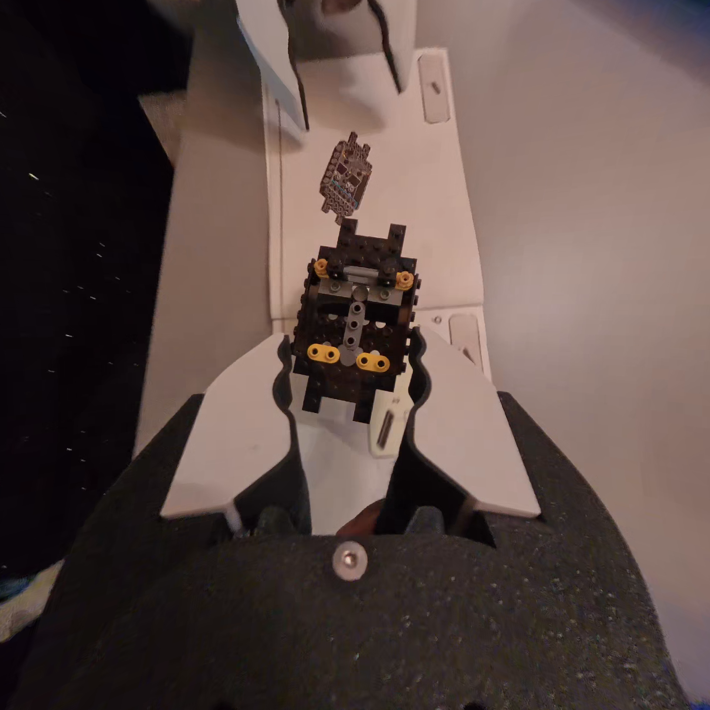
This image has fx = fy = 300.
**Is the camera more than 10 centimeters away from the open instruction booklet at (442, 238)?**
yes

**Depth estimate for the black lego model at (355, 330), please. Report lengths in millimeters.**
142 millimeters

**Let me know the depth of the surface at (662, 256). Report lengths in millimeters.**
183 millimeters

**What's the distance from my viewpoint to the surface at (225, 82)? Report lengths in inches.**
8.3 inches

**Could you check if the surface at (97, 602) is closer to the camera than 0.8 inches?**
no

